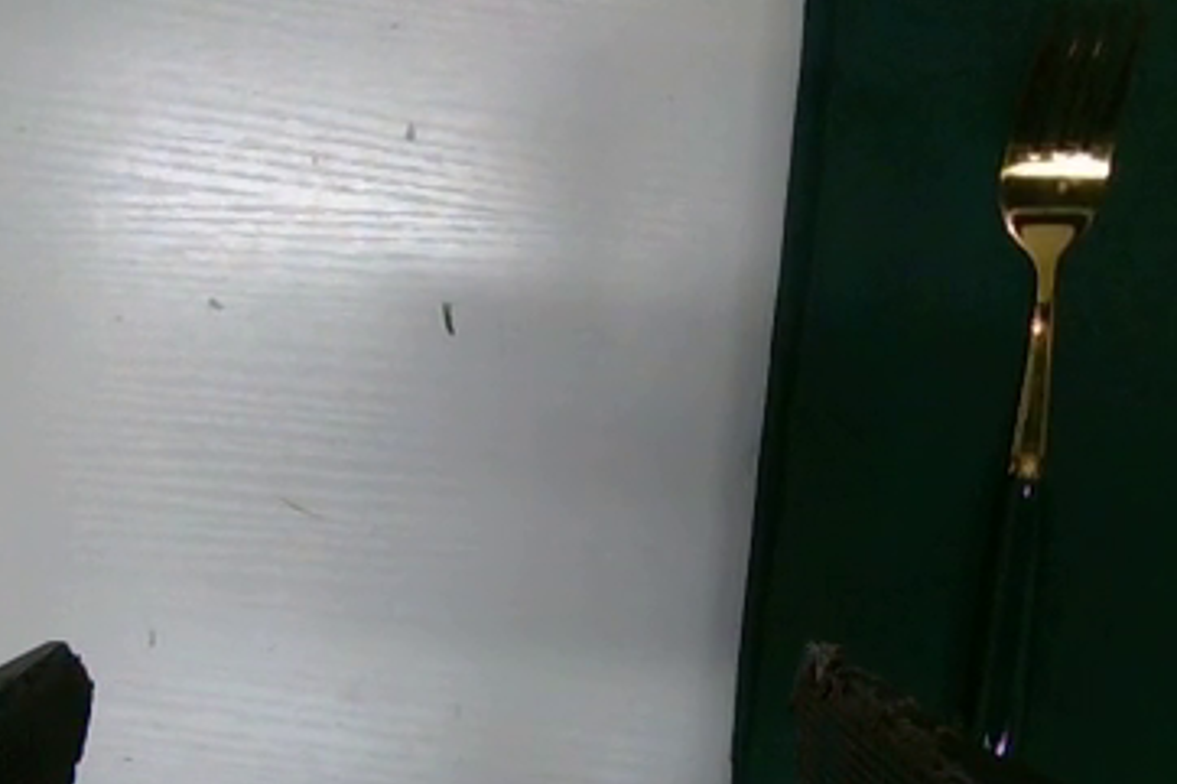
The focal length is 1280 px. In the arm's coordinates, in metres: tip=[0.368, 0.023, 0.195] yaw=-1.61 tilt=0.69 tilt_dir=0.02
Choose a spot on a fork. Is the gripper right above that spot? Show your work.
Fork: pixel (1035, 317)
Going straight down, the gripper lands at: (497, 449)
Offset right in the image ≈ 0.128 m
Offset up in the image ≈ 0.035 m
Image right, in the arm's axes = (cos(yaw), sin(yaw)) = (cos(-1.61), sin(-1.61)) = (-0.039, -0.999)
Image up, in the arm's axes = (-sin(yaw), cos(yaw)) = (0.999, -0.039)
Move = offset right * image right + offset up * image up = 0.128 * (-0.039, -0.999) + 0.035 * (0.999, -0.039) = (0.030, -0.129) m
New position = tip + move = (0.368, 0.023) + (0.030, -0.129) = (0.398, -0.106) m
Distance to move = sqrt(0.030^2 + (-0.129)^2) = 0.132 m
Lined up (within 0.02 m)? 0.132 >= 0.02, so no
